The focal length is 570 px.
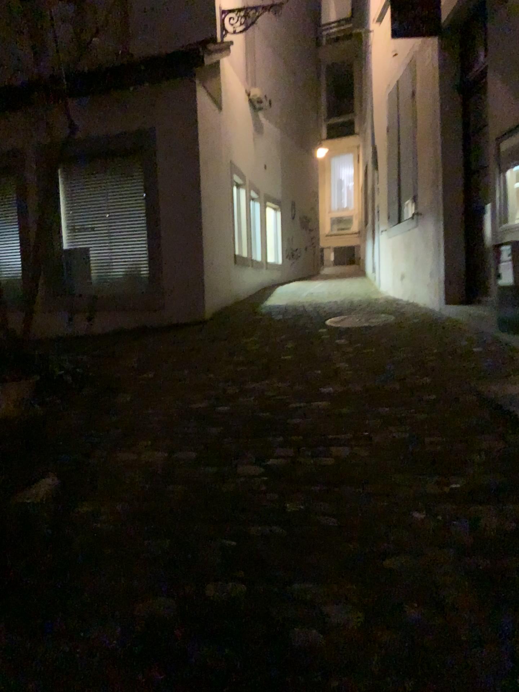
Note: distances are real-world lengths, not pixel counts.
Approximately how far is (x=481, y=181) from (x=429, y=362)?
175cm

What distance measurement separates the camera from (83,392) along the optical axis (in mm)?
3652

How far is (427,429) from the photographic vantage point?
2.74 metres

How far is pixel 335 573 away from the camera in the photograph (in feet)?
5.70

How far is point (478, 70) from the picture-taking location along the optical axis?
457 centimetres

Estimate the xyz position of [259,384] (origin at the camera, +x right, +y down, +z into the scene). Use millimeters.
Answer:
(7, 290, 3662)

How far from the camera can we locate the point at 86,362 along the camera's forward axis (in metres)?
4.36

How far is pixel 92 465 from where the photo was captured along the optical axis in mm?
2529

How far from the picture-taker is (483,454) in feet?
7.85

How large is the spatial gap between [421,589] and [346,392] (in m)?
1.76

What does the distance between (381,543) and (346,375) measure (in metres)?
1.90

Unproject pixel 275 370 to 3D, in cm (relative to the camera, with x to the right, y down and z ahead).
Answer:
(12, 22, 396)

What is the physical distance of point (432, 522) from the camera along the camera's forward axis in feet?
6.50

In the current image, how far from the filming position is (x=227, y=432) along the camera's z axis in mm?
2861

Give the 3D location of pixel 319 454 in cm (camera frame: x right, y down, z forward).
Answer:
(27, 51, 255)

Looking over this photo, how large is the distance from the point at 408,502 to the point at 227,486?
693 millimetres
